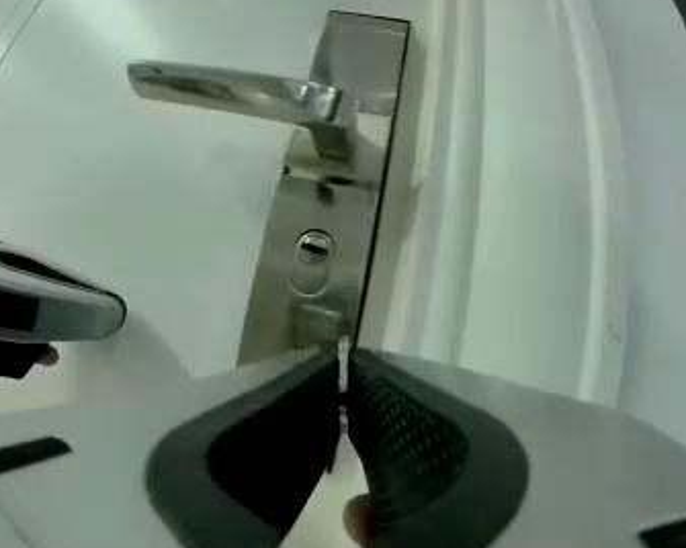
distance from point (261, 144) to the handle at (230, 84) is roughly 6.5 cm
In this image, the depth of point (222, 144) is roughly 19.3 cm.
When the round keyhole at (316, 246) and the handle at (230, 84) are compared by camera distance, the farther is the round keyhole.
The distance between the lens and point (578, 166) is 13.9 cm.
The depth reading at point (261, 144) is 19.3 cm.
